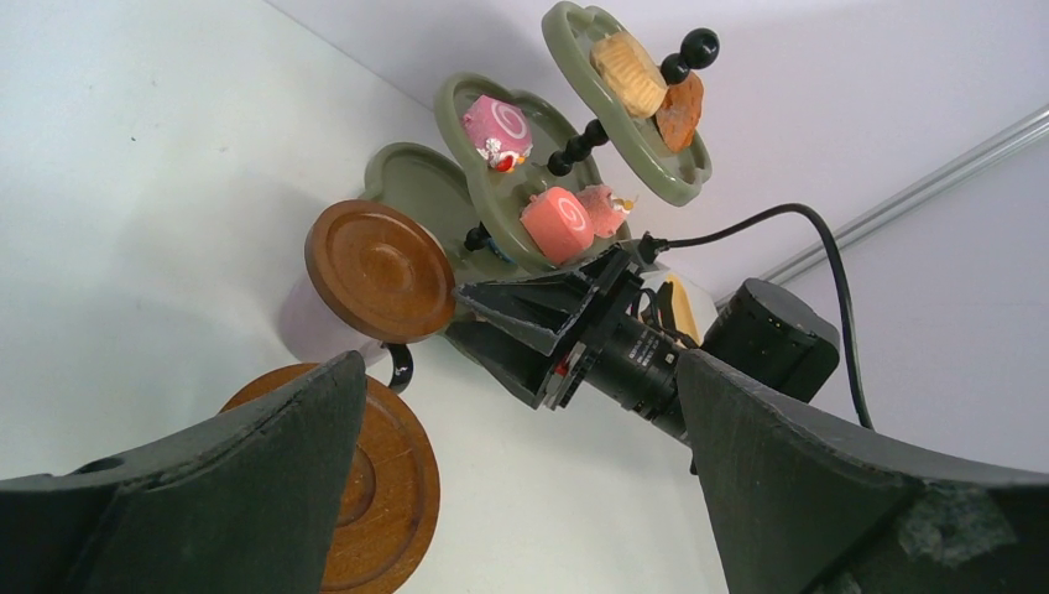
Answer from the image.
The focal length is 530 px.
In reality, the brown disc located at (x=376, y=262) is 107 millimeters wide.
The black knob located at (x=700, y=46) sits 400 millimeters from the camera.
